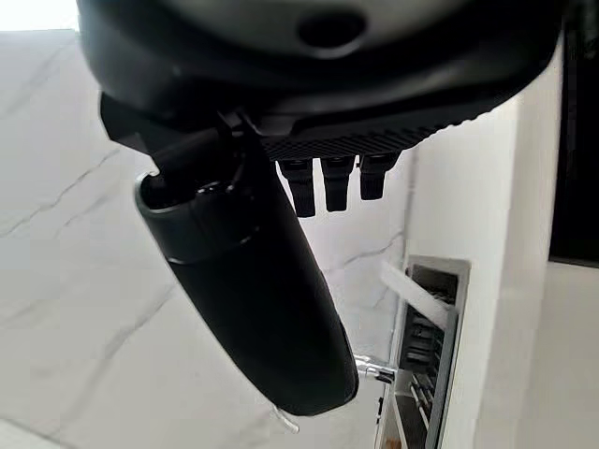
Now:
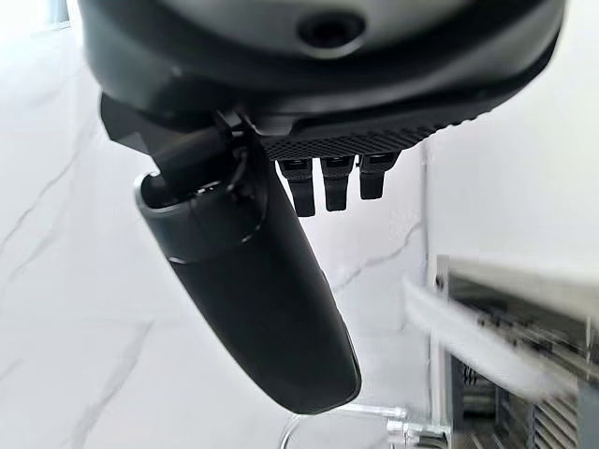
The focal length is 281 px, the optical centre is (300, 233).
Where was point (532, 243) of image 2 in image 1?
[454, 243]
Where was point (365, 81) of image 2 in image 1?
on the gripper
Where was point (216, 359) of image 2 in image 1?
hidden
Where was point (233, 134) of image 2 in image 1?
on the gripper
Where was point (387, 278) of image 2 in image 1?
[372, 265]
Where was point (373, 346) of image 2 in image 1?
[354, 314]
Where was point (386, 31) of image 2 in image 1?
on the gripper
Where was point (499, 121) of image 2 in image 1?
[454, 171]
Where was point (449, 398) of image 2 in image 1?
[401, 349]
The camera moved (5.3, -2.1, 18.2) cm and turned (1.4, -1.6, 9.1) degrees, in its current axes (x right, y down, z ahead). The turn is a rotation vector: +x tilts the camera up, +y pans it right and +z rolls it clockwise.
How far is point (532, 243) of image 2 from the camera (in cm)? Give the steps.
In image 1: (454, 243)
Lens distortion: small
Corrected for the turn = (454, 243) rotated by (-1.4, 1.6, -9.1) degrees = (465, 225)
Shift in x = 465 − 532 = -67 px
Pixels from centre = 465 − 300 = 165 px
Depth = (focal length × move right − pixels from centre × move ahead) / shift = (281 × 5.3 − 165 × 18.2) / (-67) = (1489.3 − 3003) / (-67) = -1513.7 / (-67) = 22.6 cm
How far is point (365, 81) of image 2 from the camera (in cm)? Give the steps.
In image 1: it moves with the camera, so can't triangulate
Depth ≈ 4.7 cm
